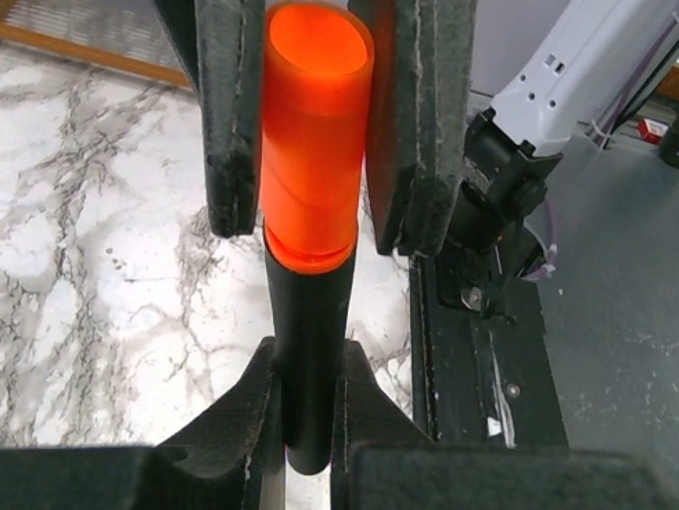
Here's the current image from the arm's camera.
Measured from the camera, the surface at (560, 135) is 18.0 inches away.
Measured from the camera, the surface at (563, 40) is 16.6 inches away.
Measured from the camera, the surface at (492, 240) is 22.1 inches away.
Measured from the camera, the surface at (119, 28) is 26.1 inches away.
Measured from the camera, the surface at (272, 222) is 3.6 inches away.
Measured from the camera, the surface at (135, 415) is 15.0 inches away.
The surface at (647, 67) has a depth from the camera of 29.2 inches.
